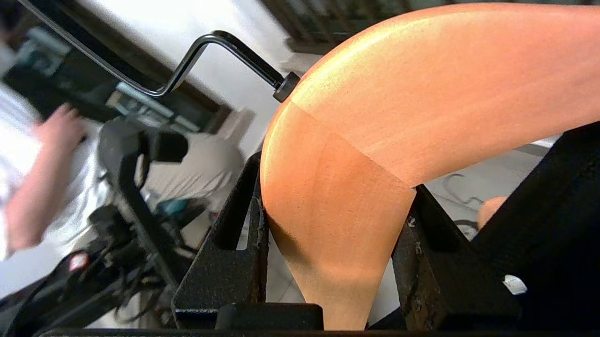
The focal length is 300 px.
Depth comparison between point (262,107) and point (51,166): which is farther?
Point (262,107).
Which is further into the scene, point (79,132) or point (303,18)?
Point (303,18).
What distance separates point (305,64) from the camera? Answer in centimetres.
135.5 centimetres.
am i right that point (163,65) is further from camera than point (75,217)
Yes.
